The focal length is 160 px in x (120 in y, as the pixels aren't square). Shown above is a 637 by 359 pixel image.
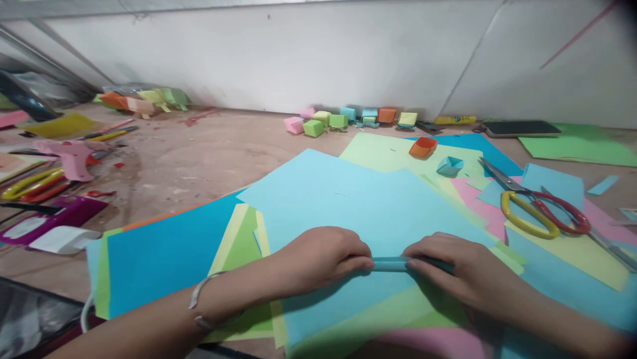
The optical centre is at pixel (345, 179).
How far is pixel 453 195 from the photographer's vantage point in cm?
28.4

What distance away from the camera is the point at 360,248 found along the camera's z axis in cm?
17.6

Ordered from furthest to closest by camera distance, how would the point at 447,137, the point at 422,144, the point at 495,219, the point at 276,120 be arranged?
the point at 276,120 → the point at 447,137 → the point at 422,144 → the point at 495,219

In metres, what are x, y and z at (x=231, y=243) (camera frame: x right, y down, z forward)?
(-0.174, 0.130, 0.242)

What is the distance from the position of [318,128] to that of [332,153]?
0.11m

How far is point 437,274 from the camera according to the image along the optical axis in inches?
6.61

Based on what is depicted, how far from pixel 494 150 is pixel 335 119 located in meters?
0.39

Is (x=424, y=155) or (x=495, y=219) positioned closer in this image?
(x=495, y=219)

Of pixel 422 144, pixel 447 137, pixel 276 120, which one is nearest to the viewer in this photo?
pixel 422 144

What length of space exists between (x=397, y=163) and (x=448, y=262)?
23.8 cm

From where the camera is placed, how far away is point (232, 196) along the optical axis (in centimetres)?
30.3

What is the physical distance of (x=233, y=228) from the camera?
10.20 inches

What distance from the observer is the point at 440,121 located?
0.43 meters

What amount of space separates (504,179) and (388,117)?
307mm

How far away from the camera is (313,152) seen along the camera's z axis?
375 mm

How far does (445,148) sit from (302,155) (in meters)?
0.34

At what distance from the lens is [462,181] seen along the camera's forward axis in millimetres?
307

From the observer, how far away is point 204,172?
0.35 meters

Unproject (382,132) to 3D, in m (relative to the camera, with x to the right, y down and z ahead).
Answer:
(0.105, -0.172, 0.432)

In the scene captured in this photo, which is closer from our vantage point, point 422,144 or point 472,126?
point 422,144

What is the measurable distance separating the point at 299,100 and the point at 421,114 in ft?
1.18

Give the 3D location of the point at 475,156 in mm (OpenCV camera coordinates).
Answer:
(292, -69, 353)

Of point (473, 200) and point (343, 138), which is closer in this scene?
point (473, 200)
